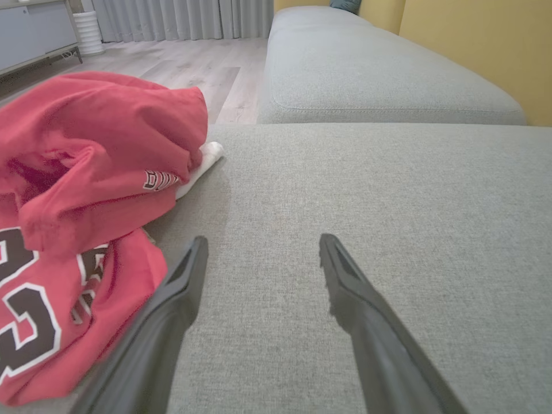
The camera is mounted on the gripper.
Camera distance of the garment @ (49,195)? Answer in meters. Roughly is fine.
0.13
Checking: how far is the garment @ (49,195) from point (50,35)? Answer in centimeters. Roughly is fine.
287
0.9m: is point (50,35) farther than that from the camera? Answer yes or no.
yes
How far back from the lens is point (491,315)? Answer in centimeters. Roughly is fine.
17
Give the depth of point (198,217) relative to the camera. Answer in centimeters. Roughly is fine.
24
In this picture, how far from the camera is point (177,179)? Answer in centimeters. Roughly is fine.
22
